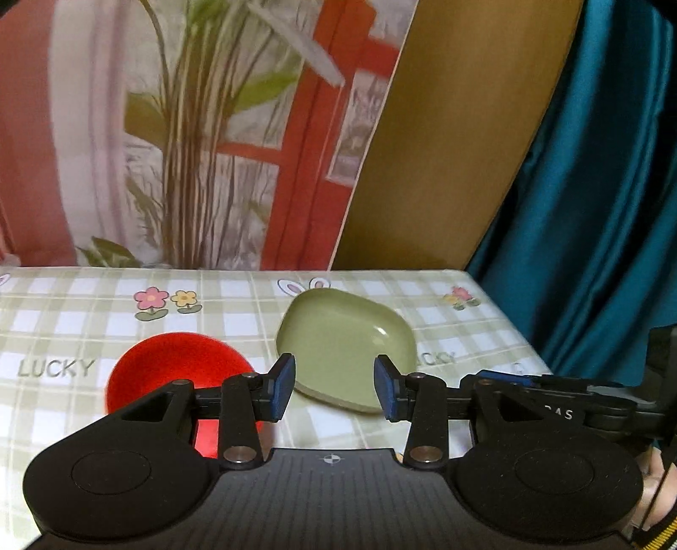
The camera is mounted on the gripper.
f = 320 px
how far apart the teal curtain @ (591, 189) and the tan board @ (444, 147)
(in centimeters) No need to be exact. They're about 27cm apart.
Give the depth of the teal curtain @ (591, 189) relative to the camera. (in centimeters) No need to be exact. About 38cm from the camera.
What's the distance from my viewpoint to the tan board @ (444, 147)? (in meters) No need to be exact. The camera is 0.42m from the tan board @ (444, 147).
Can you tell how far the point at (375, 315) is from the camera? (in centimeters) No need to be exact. It's 37cm away.
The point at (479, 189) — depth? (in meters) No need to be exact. About 0.48m from the camera.
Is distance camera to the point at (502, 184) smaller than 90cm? yes
